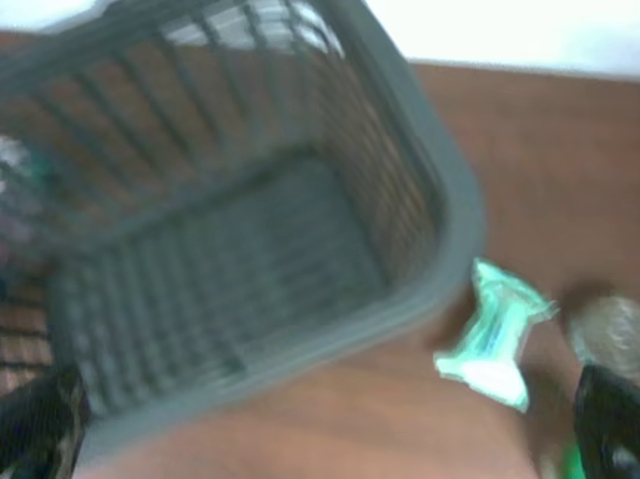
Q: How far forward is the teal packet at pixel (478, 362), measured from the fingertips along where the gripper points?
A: The axial distance from the jaws to the teal packet at pixel (478, 362) is 28.0 centimeters.
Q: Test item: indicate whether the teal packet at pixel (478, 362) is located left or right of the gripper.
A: Relative to the end effector, the teal packet at pixel (478, 362) falls on the right.
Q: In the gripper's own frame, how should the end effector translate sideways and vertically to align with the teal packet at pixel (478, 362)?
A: To line the gripper up with the teal packet at pixel (478, 362) in its own frame, it should move 13.4 centimeters to the right and 24.6 centimeters down.
